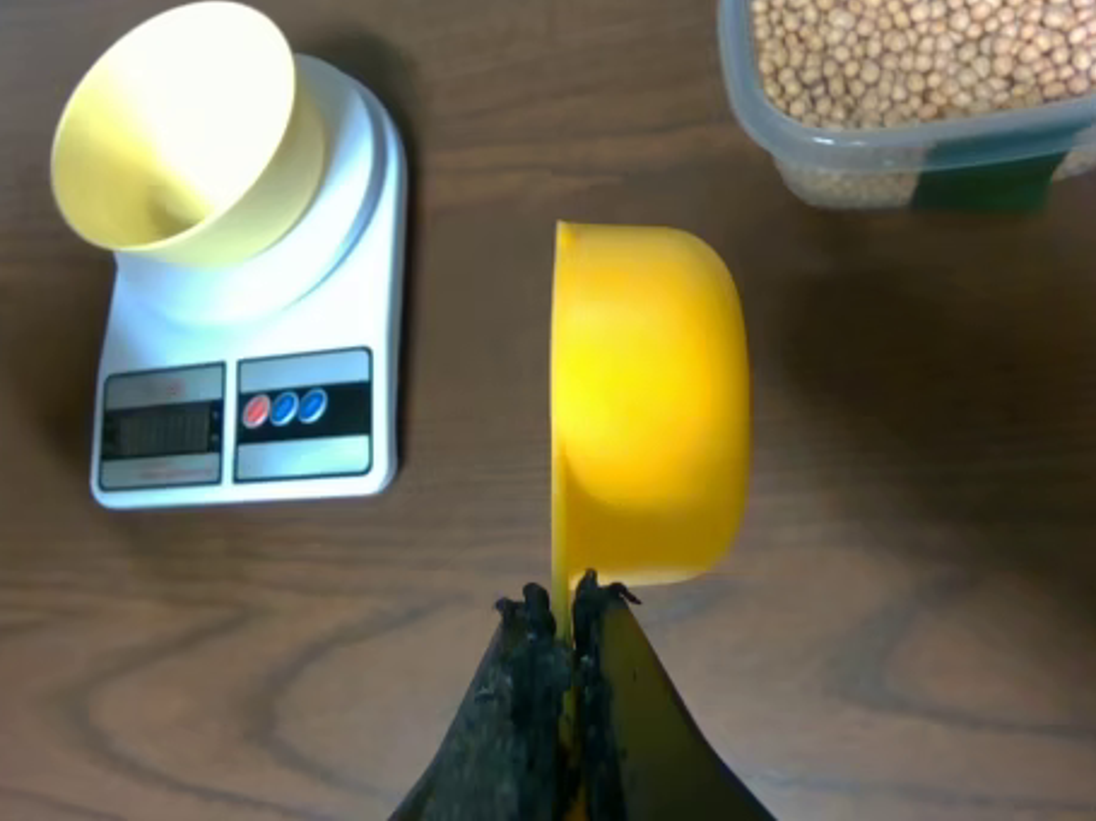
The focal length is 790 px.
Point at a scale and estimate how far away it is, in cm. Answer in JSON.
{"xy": [249, 374], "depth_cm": 34.7}
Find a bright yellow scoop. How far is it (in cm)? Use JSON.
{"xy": [651, 359], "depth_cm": 10.1}
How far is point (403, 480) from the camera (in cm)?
33.4
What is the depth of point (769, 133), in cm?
25.8
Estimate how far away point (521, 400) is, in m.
0.331
